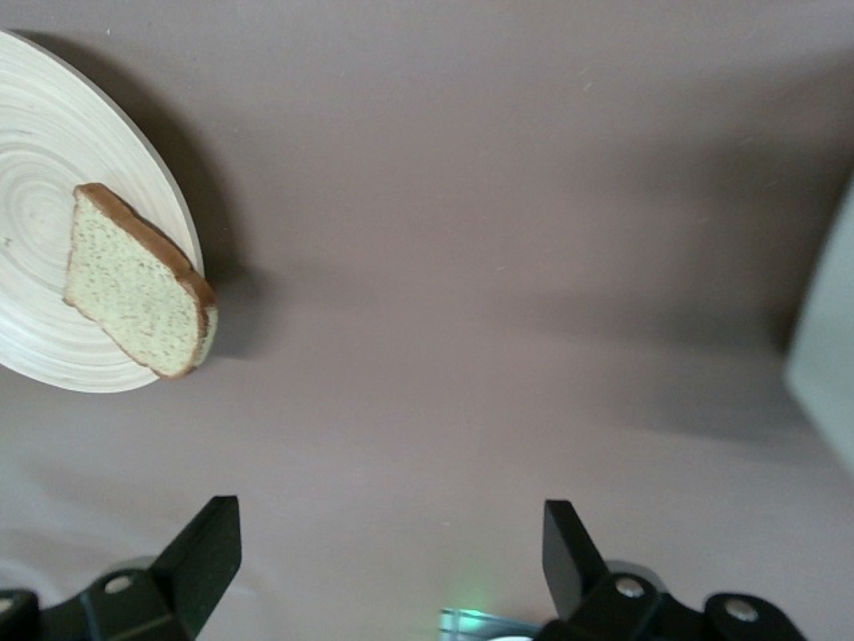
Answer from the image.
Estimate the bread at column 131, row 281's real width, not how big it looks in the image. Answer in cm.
14.2 cm

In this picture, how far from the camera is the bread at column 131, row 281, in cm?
39.3 cm

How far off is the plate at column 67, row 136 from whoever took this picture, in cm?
37.8 cm

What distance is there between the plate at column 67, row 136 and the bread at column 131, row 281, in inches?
4.5 in

